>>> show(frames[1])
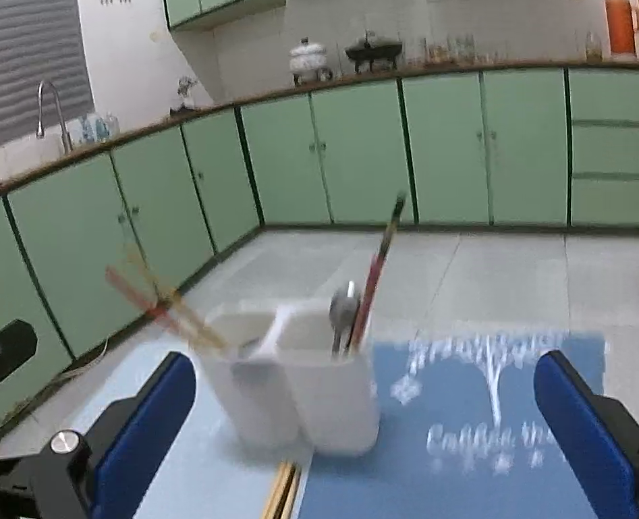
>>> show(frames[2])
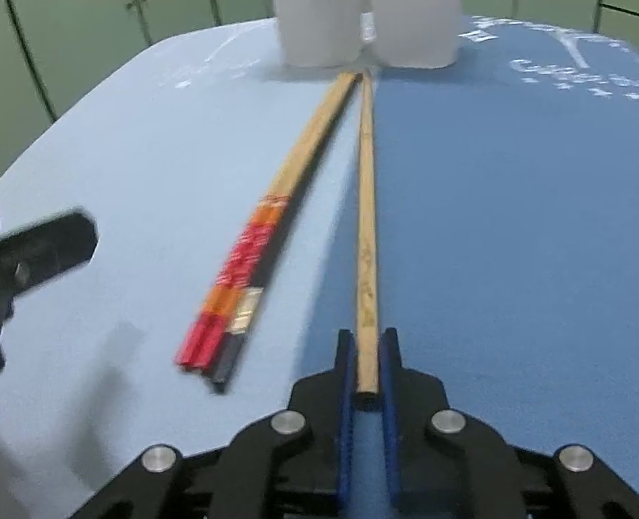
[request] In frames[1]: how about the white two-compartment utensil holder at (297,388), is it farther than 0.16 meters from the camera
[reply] yes
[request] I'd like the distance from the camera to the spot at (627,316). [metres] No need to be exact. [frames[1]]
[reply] 1.1 meters
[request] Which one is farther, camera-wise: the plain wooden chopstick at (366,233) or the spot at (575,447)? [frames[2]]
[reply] the plain wooden chopstick at (366,233)
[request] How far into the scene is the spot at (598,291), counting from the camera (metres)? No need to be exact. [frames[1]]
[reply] 1.2 meters
